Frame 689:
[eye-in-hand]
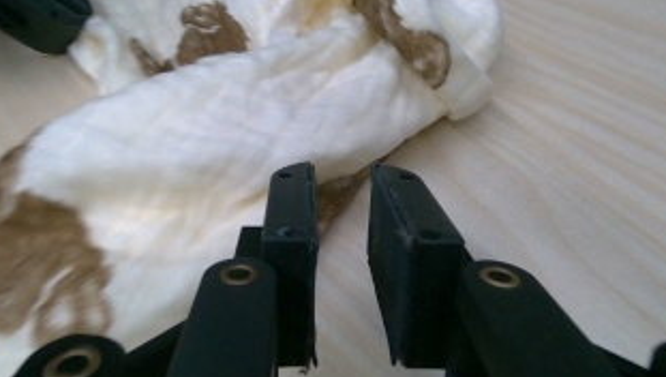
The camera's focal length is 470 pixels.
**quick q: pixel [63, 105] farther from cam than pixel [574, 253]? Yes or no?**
Yes

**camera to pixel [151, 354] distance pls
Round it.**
0.06 m

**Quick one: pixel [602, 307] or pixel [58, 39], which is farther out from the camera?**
Pixel [58, 39]

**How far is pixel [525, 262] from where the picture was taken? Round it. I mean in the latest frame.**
0.14 m

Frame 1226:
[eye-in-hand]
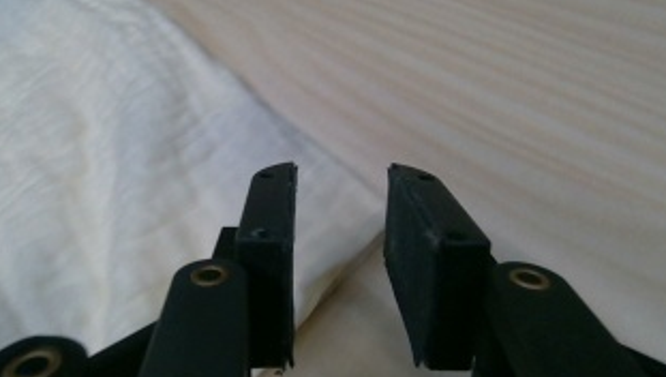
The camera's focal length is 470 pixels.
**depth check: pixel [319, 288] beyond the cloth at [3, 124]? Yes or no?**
No

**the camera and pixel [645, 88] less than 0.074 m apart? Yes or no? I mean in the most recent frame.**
No

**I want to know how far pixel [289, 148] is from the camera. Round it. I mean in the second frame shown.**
0.16 m

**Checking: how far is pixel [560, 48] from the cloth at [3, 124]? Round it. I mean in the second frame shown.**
0.22 m

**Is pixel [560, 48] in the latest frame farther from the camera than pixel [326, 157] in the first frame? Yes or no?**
Yes

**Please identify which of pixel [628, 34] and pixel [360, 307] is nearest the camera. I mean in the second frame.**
Pixel [360, 307]

